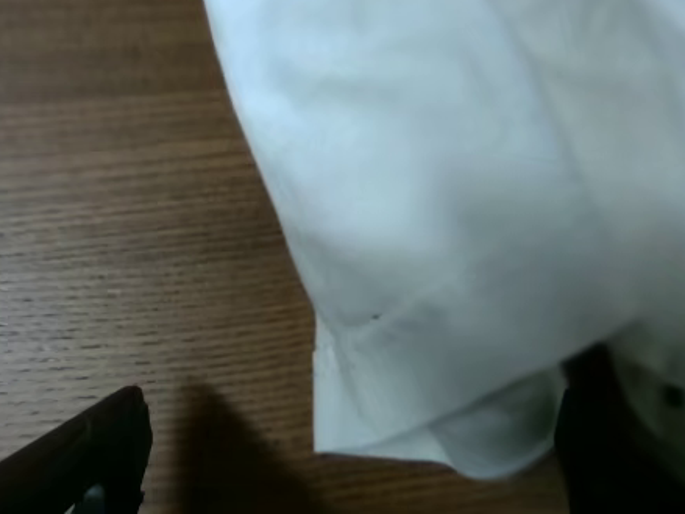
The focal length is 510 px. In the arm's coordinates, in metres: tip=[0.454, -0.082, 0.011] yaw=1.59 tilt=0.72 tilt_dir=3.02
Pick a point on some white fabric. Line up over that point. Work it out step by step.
White fabric: pixel (550, 124)
Where the gripper would land: (340, 404)
Gap right in the picture ≈ 0.056 m
Gap up in the picture ≈ 0.073 m
Picture right, in the arm's axes = (cos(yaw), sin(yaw)) = (cos(1.59), sin(1.59)) = (-0.019, 1.000)
Picture up, in the arm's axes = (-sin(yaw), cos(yaw)) = (-1.000, -0.019)
Move = gap right × picture right + gap up × picture up = 0.056 × (-0.019, 1.000) + 0.073 × (-1.000, -0.019) = (-0.074, 0.055) m
Goal = tip + move = (0.454, -0.082) + (-0.074, 0.055) = (0.380, -0.027) m
Distance to move = √((-0.074)² + 0.055²) = 0.092 m
Lined up to begin with (within 0.02 m)? 0.092 ≥ 0.02, so no
